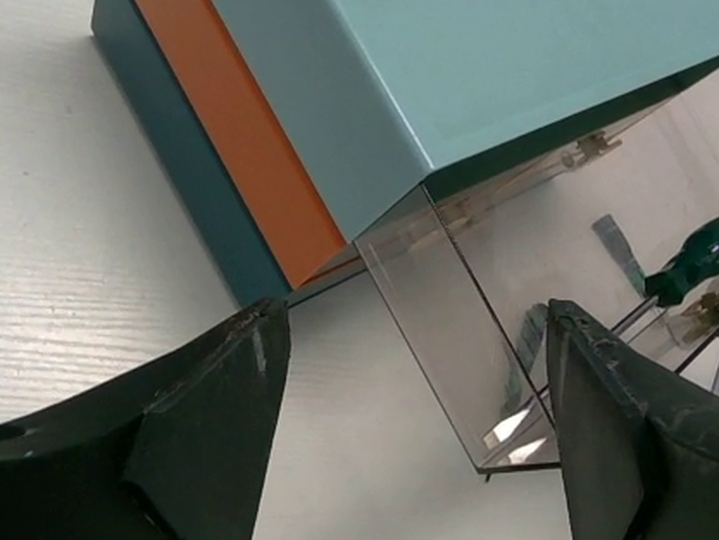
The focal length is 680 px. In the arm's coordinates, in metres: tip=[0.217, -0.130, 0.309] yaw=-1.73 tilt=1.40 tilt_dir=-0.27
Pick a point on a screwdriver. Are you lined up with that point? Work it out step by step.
Screwdriver: pixel (714, 247)
Spot straight below the gripper: (140, 480)
Error right in the picture ≈ 0.273 m
Error up in the picture ≈ 0.135 m
Picture right, in the arm's axes = (cos(yaw), sin(yaw)) = (cos(-1.73), sin(-1.73)) = (-0.159, -0.987)
Picture up, in the arm's axes = (-sin(yaw), cos(yaw)) = (0.987, -0.159)
Move = error right * picture right + error up * picture up = 0.273 * (-0.159, -0.987) + 0.135 * (0.987, -0.159) = (0.090, -0.291) m
New position = tip + move = (0.217, -0.130) + (0.090, -0.291) = (0.307, -0.421) m
Distance to move = sqrt(0.090^2 + (-0.291)^2) = 0.305 m
Lined up (within 0.02 m)? 0.305 >= 0.02, so no
